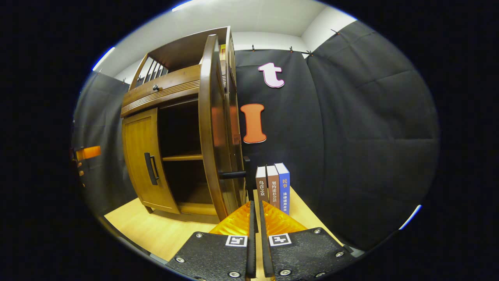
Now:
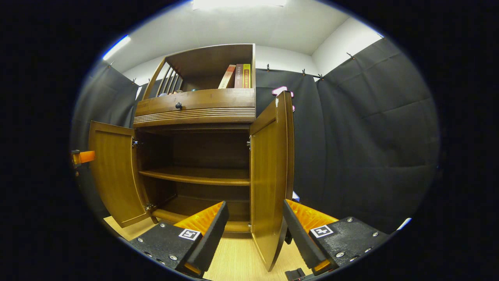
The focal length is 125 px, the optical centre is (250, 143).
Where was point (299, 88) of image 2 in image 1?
[288, 63]
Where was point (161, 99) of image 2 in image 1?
[142, 87]
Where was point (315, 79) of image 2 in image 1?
[304, 56]
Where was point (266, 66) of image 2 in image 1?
[251, 46]
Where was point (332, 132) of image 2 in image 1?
[327, 105]
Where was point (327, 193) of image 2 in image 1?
[328, 171]
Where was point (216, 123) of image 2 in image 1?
[188, 96]
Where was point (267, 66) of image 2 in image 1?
[252, 47]
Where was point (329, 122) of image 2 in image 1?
[322, 95]
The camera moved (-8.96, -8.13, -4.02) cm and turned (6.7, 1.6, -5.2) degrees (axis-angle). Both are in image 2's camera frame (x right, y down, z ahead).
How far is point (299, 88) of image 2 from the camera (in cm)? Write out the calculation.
Match in image 1: (288, 63)
Lens distortion: too large to triangulate
Depth by eye ~ 102.8 cm
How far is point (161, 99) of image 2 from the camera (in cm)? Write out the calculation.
Match in image 1: (142, 87)
Lens distortion: too large to triangulate
Depth by eye ~ 41.5 cm
